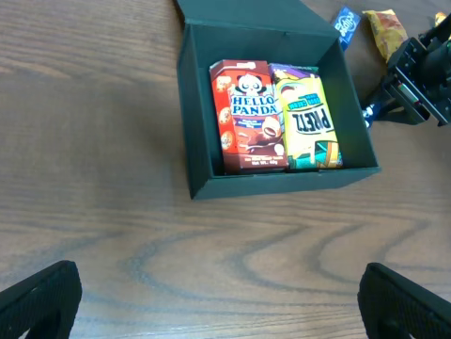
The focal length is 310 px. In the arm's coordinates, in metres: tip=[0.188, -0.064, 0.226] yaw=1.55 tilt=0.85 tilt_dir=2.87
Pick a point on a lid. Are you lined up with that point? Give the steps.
Lid: pixel (285, 15)
Going straight down, the gripper lands at: (153, 282)
Gap right in the image ≈ 0.137 m
Gap up in the image ≈ 0.328 m
Image right, in the arm's axes = (cos(yaw), sin(yaw)) = (cos(1.55), sin(1.55)) = (0.021, 1.000)
Image up, in the arm's axes = (-sin(yaw), cos(yaw)) = (-1.000, 0.021)
Move = gap right × image right + gap up × image up = 0.137 × (0.021, 1.000) + 0.328 × (-1.000, 0.021) = (-0.325, 0.144) m
Goal = tip + move = (0.188, -0.064) + (-0.325, 0.144) = (-0.137, 0.080) m
Length of the move = √((-0.325)² + 0.144²) = 0.355 m
Lined up (within 0.02 m)? 0.355 ≥ 0.02, so no
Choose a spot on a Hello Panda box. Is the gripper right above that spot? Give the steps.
Hello Panda box: pixel (249, 123)
Going straight down, the gripper lands at: (153, 282)
Gap right in the image ≈ 0.089 m
Gap up in the image ≈ 0.170 m
Image right, in the arm's axes = (cos(yaw), sin(yaw)) = (cos(1.55), sin(1.55)) = (0.021, 1.000)
Image up, in the arm's axes = (-sin(yaw), cos(yaw)) = (-1.000, 0.021)
Move = gap right × image right + gap up × image up = 0.089 × (0.021, 1.000) + 0.170 × (-1.000, 0.021) = (-0.168, 0.093) m
Goal = tip + move = (0.188, -0.064) + (-0.168, 0.093) = (0.020, 0.029) m
Length of the move = √((-0.168)² + 0.093²) = 0.192 m
Lined up (within 0.02 m)? 0.192 ≥ 0.02, so no
